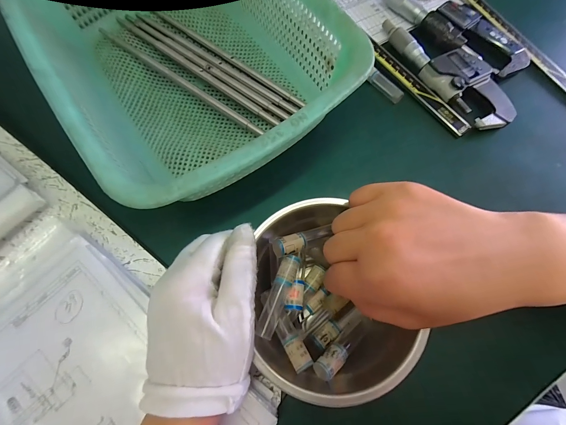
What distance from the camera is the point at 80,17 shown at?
28.2 cm

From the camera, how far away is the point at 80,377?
0.19 m

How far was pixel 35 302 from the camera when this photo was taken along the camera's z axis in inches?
8.01

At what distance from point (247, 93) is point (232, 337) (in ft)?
0.72

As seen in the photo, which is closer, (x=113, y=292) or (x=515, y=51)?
(x=113, y=292)

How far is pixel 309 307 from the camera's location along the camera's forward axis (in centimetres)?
21.0

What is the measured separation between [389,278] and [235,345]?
0.295ft

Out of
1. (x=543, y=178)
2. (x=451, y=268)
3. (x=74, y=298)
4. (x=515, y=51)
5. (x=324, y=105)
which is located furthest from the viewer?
(x=515, y=51)

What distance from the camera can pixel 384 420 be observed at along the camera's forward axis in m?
0.30

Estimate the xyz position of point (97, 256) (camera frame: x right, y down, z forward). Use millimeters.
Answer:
(-150, 35, 217)

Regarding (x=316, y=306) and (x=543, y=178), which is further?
(x=543, y=178)

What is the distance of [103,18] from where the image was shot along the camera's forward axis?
293 millimetres

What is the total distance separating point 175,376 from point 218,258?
0.225 ft

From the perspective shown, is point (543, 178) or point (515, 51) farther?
point (515, 51)

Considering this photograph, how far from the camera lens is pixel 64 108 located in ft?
0.62

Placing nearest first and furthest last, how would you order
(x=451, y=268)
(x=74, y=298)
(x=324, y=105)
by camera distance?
(x=451, y=268) → (x=324, y=105) → (x=74, y=298)

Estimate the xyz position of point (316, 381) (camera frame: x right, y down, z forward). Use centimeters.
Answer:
(2.2, 11.1, 17.5)

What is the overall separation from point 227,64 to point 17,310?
275 millimetres

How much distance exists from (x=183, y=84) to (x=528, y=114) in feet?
1.14

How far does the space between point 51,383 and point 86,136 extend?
176 millimetres

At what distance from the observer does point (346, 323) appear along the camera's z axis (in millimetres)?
206

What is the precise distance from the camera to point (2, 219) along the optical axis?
218 millimetres

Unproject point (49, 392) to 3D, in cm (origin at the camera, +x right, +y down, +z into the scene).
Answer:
(-16.4, 12.6, 18.8)
